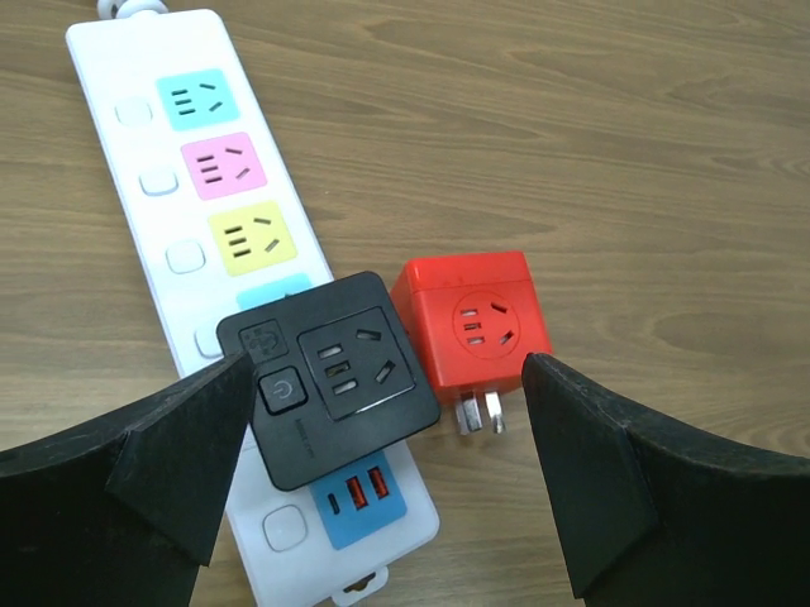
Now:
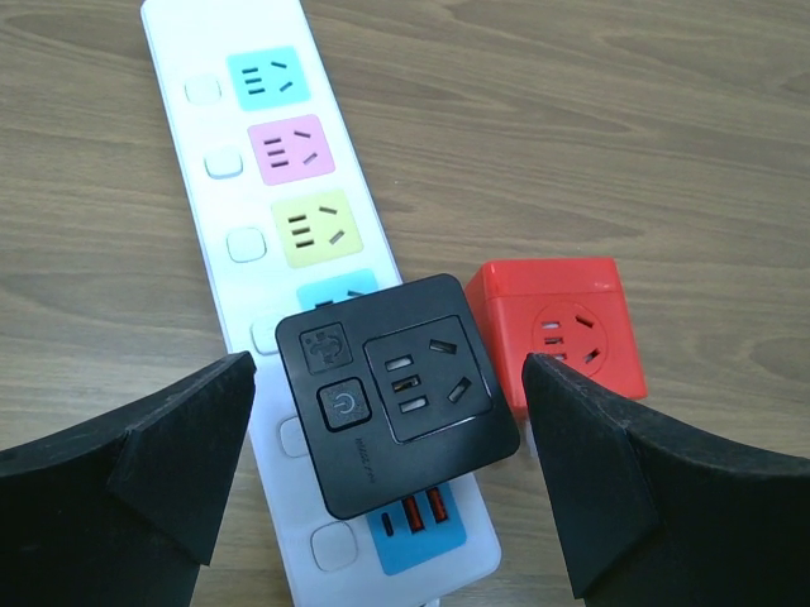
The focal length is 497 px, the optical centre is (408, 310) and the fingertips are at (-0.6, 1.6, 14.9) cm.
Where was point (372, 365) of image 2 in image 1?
[306, 355]
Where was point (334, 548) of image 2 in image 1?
[285, 529]
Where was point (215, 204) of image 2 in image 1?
[153, 219]
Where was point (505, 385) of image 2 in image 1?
[429, 366]
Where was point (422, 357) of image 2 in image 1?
[350, 345]
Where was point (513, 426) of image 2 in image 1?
[434, 402]
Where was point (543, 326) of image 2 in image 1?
[463, 314]
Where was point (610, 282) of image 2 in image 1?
[520, 273]
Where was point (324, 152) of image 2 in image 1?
[256, 167]
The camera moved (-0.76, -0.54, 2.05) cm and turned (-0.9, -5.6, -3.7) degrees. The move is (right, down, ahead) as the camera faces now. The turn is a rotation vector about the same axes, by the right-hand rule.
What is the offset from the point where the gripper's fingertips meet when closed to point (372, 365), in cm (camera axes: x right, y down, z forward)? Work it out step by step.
In image 1: (306, 355)
Lens distortion: small
Corrected for the turn = (306, 355) rotated by (0.9, 5.6, 3.7) degrees = (353, 342)
Parallax in y = 342 - 365 = -23 px
Pixels from centre = 342 - 310 = 32 px
Depth = (focal length · move down - pixels from centre · move ahead) / parallax = (497 · (-0.54) - 32 · 2.05) / (-23) = (-268.38 - 65.6) / (-23) = -333.98 / (-23) = 14.5 cm
Right of the camera = (x - centre x) · depth / focal length = (372 - 408) · 14.5 / 497 = -1.1 cm
Down from the camera = (y - centre y) · depth / focal length = (365 - 310) · 14.5 / 497 = 1.6 cm
Offset = (right, down, depth) - fingertips = (-1.1, 1.6, 14.5) - (-0.6, 1.6, 14.9) = (-0.5, 0.0, -0.4) cm
Between the fingers? yes
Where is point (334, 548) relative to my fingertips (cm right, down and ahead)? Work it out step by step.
In image 1: (285, 529)
Lens distortion: small
Corrected for the turn = (285, 529) rotated by (0.9, 5.6, 3.7) degrees = (323, 509)
Parallax in y = 509 - 548 = -39 px
Pixels from centre = 509 - 310 = 199 px
Depth = (focal length · move down - pixels from centre · move ahead) / parallax = (497 · (-0.54) - 199 · 2.05) / (-39) = (-268.38 - 407.95) / (-39) = -676.33 / (-39) = 17.3 cm
Right of the camera = (x - centre x) · depth / focal length = (334 - 408) · 17.3 / 497 = -2.6 cm
Down from the camera = (y - centre y) · depth / focal length = (548 - 310) · 17.3 / 497 = 8.3 cm
Offset = (right, down, depth) - fingertips = (-2.6, 8.3, 17.3) - (-0.6, 1.6, 14.9) = (-2.0, 6.7, 2.4) cm
Between the fingers? no
